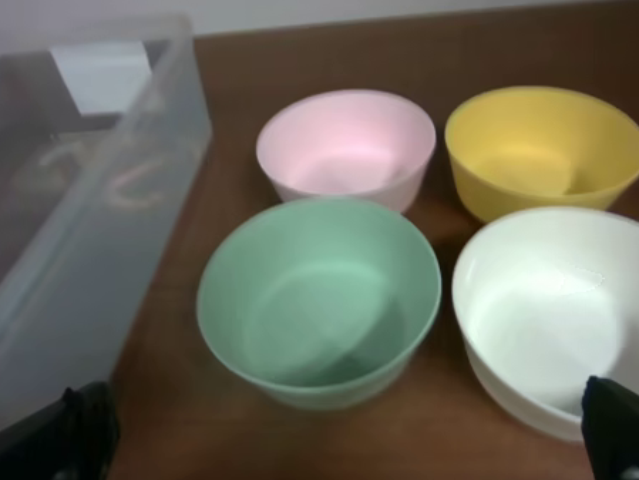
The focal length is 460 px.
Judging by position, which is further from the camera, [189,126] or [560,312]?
[189,126]

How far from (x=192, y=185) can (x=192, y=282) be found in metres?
0.10

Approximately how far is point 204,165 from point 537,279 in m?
0.27

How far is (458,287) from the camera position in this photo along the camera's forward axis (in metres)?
0.22

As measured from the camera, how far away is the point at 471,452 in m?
0.21

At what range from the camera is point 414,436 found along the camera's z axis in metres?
0.22

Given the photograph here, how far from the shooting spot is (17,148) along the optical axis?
40.2 centimetres

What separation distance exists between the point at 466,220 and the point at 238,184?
17.4 centimetres

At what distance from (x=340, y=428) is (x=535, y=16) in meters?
0.51

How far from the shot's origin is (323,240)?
0.28m

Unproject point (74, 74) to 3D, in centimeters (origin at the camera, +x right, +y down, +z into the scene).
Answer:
(-20.7, -14.0, 39.6)

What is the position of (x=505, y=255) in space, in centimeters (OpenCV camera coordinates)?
(10.2, 0.8, 24.8)

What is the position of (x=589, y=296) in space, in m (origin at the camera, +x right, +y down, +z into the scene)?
(0.150, 0.031, 0.248)

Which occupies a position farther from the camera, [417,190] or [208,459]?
[417,190]

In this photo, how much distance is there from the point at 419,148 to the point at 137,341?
22.1 cm

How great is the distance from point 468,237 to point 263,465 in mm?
182

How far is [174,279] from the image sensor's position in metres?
0.30

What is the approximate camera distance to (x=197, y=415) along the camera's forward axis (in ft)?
0.78

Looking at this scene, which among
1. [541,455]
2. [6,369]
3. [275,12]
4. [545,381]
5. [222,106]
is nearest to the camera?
[6,369]

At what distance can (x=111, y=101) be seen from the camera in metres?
0.41

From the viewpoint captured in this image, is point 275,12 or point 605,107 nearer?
point 605,107

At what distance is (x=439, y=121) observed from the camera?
15.42 inches

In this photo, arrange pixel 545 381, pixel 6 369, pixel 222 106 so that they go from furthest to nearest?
pixel 222 106 → pixel 545 381 → pixel 6 369
